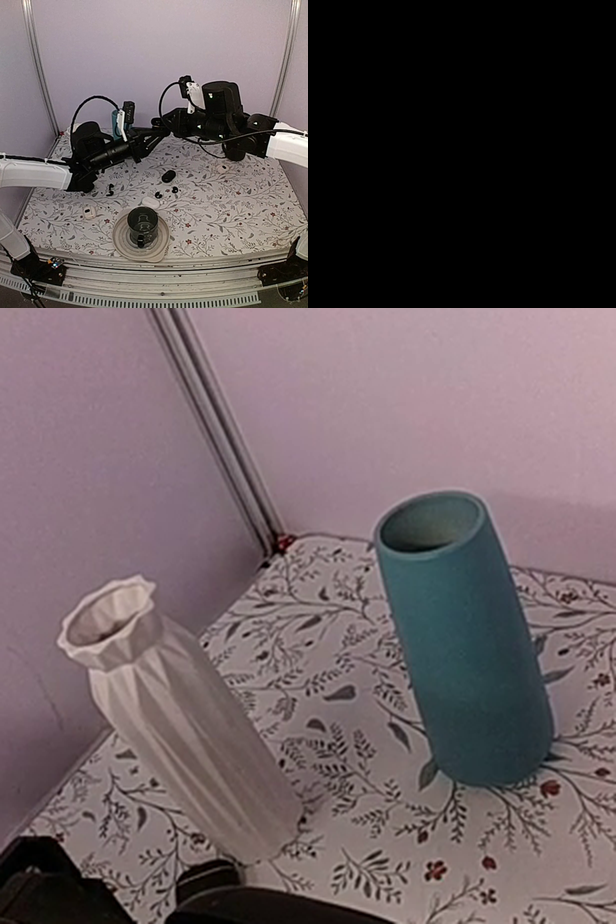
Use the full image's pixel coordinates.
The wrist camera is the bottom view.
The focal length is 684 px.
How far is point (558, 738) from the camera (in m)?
0.516
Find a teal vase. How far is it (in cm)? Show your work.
Pixel: (465, 643)
Edge pixels: (404, 658), (526, 623)
Span in the image = sqrt((526 - 404)^2 + (658 - 623)^2) = 127 px
Physical span ≈ 8.2 cm
Distance = focal length * physical span / span in the image = 684 * 8.2 / 127 = 44.2 cm
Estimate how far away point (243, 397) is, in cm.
74.4
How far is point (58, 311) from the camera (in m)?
0.605
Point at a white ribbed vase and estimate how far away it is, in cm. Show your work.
Pixel: (179, 723)
Edge pixels: (136, 757), (232, 692)
Span in the image = sqrt((232 - 136)^2 + (757 - 692)^2) = 116 px
Physical span ≈ 7.7 cm
Distance = focal length * physical span / span in the image = 684 * 7.7 / 116 = 45.4 cm
